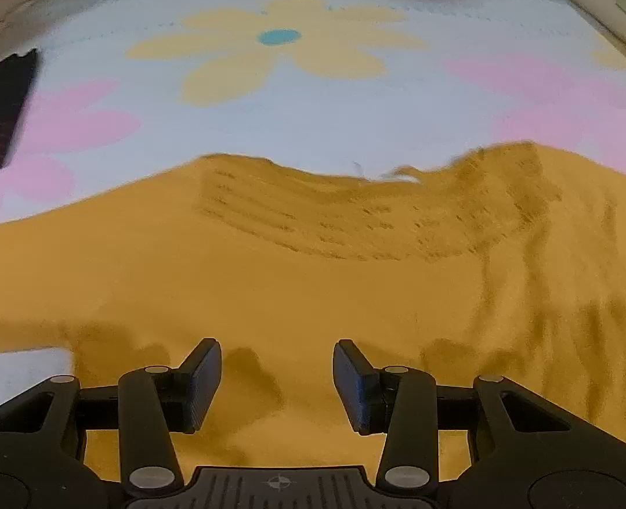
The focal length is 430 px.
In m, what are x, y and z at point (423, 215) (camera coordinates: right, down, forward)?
(0.071, -0.025, 0.271)

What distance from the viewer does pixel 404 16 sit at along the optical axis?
1.520ft

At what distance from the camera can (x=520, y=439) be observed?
7.0cm

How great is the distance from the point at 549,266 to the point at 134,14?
0.568 metres

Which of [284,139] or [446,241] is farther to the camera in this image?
[284,139]

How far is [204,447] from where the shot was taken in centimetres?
19.1

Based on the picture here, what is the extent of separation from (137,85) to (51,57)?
0.183 metres

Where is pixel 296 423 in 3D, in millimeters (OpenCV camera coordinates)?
(-7, 82, 199)

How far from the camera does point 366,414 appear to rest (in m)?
0.107

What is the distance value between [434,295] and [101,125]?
0.313m

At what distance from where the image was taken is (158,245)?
0.263 meters

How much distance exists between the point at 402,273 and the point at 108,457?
0.190 metres

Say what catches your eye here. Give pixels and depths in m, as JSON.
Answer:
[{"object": "mustard-yellow knitted sweater", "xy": [283, 288], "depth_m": 0.247}]

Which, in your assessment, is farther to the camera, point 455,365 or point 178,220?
point 178,220

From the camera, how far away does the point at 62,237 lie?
10.37 inches

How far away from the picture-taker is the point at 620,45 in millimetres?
471

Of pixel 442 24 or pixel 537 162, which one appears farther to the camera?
pixel 442 24

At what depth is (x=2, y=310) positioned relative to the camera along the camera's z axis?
23.2cm
